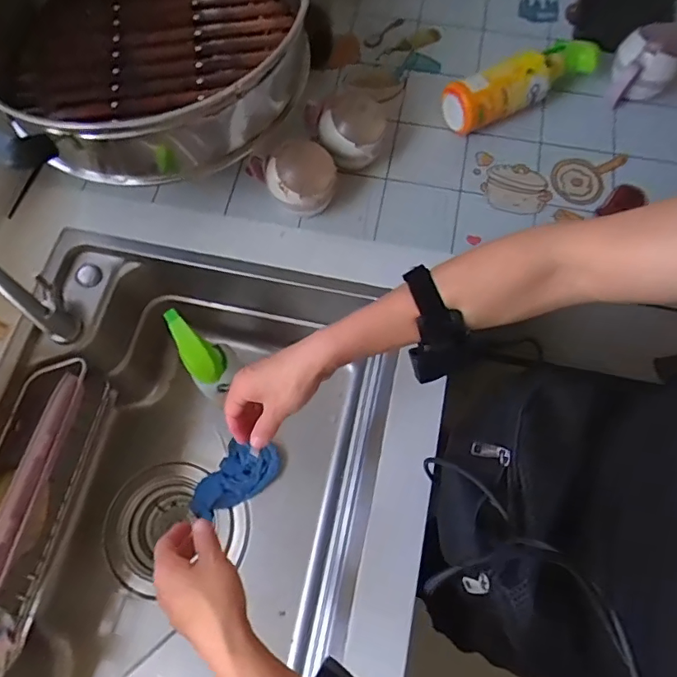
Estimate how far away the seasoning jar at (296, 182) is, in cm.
62.2
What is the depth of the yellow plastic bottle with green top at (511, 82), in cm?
69.0
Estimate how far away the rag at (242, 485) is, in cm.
74.4
